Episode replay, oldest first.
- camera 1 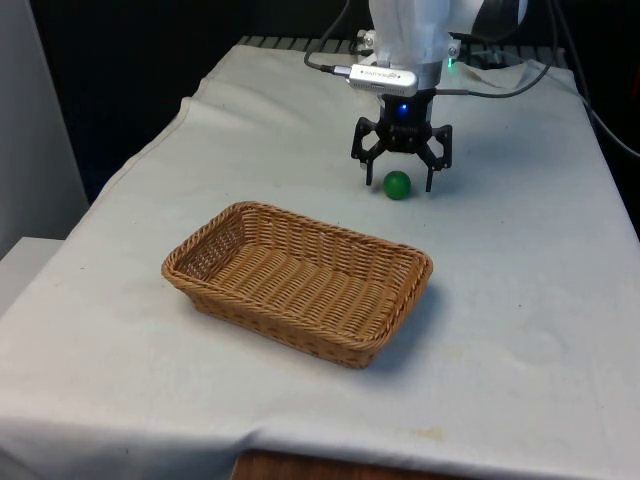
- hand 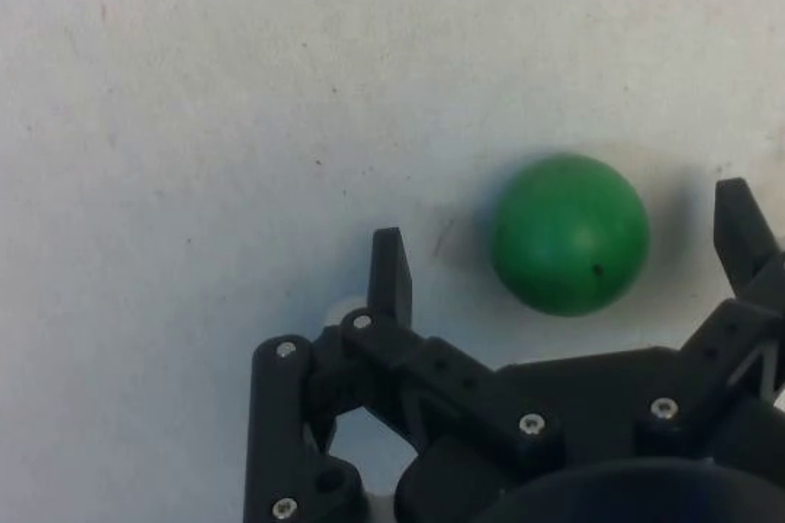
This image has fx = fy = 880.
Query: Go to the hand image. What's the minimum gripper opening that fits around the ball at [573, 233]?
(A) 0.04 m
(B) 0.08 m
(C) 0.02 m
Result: (A) 0.04 m
